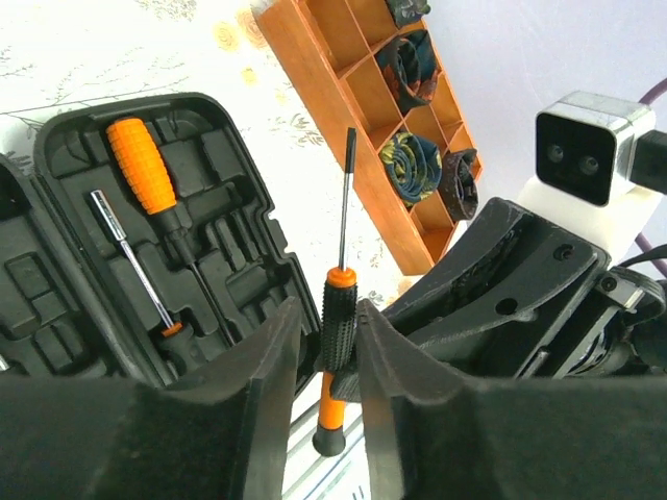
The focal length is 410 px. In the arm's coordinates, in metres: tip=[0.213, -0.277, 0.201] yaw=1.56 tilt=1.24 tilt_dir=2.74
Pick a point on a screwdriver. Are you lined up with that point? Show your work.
Screwdriver: pixel (339, 309)
Spot straight below the gripper: (325, 306)
Offset right in the image ~ 0.000 m
Offset up in the image ~ -0.001 m
Image right, in the arm's axes = (cos(yaw), sin(yaw)) = (cos(1.56), sin(1.56)) = (0.011, 1.000)
Image up, in the arm's axes = (-sin(yaw), cos(yaw)) = (-1.000, 0.011)
Move = offset right * image right + offset up * image up = 0.000 * (0.011, 1.000) + (-0.001) * (-1.000, 0.011) = (0.001, 0.000) m
Target = tip + move = (0.213, -0.277) + (0.001, 0.000) = (0.214, -0.277) m
Distance to move = sqrt(0.001**2 + 0.000**2) = 0.001 m
Lined up (within 0.02 m)? 0.001 < 0.02, so yes
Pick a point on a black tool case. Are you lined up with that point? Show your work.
Black tool case: pixel (79, 317)
Spot straight below the gripper: (325, 306)
Offset right in the image ~ -0.031 m
Offset up in the image ~ -0.001 m
Image right, in the arm's axes = (cos(yaw), sin(yaw)) = (cos(1.56), sin(1.56)) = (0.011, 1.000)
Image up, in the arm's axes = (-sin(yaw), cos(yaw)) = (-1.000, 0.011)
Move = offset right * image right + offset up * image up = -0.031 * (0.011, 1.000) + (-0.001) * (-1.000, 0.011) = (0.001, -0.031) m
Target = tip + move = (0.213, -0.277) + (0.001, -0.031) = (0.214, -0.308) m
Distance to move = sqrt(0.001**2 + (-0.031)**2) = 0.031 m
Lined up (within 0.02 m)? 0.031 >= 0.02, so no
